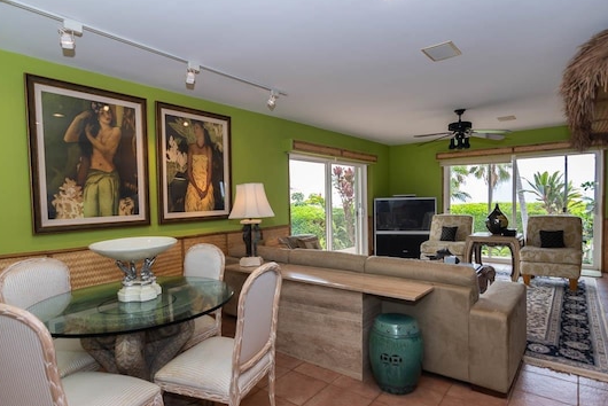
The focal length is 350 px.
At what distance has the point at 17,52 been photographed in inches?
100

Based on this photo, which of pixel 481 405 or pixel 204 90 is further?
pixel 204 90

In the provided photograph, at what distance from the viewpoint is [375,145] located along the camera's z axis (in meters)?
6.98

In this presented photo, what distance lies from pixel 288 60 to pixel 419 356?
2331 millimetres

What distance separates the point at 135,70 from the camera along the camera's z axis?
296 centimetres

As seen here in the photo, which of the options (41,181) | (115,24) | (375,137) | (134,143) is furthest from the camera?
(375,137)

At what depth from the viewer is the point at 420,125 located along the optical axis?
541cm

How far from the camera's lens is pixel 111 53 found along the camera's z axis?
260 centimetres

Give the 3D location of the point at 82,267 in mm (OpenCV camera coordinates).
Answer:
(-1845, 539, 2886)

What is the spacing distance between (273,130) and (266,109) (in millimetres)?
389

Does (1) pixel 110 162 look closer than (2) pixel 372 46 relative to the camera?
No

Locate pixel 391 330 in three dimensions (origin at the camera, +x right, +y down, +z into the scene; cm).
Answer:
(56, 82, 227)

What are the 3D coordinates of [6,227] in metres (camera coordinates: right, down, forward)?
(-2.16, 0.18, 2.52)

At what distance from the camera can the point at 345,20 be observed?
2.17 meters

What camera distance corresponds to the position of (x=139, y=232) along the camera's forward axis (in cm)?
330

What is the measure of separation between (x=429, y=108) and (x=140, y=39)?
3.32 metres

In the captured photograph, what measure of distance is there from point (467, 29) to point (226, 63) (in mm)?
1753

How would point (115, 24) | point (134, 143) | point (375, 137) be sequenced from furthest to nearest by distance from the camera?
point (375, 137) > point (134, 143) > point (115, 24)

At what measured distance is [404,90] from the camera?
362 centimetres

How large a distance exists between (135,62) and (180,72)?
369 millimetres

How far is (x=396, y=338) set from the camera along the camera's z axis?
2249 mm

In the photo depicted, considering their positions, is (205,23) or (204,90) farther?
(204,90)

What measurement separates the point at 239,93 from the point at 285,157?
1400mm
